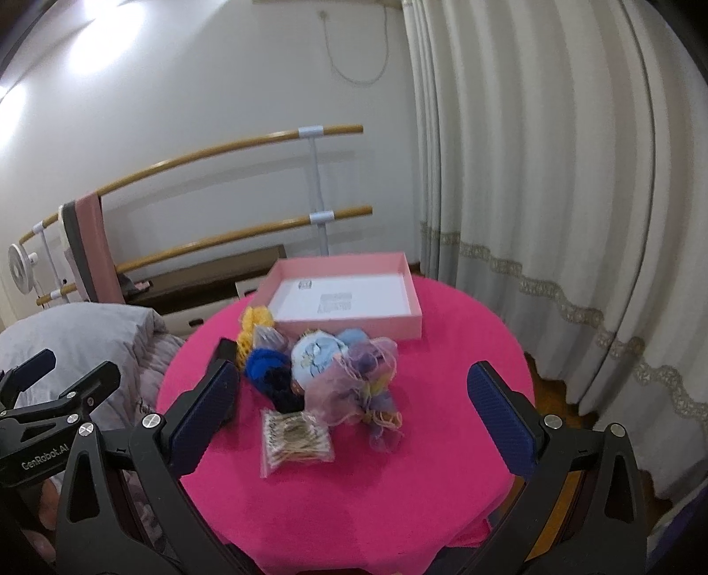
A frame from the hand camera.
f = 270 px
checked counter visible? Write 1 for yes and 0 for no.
0

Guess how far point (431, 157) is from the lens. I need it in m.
1.49

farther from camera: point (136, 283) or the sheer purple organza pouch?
point (136, 283)

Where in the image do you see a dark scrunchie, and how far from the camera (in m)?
(283, 389), 0.31 m

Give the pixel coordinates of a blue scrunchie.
(262, 364)

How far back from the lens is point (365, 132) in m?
1.62

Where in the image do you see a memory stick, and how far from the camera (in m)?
Memory stick not found

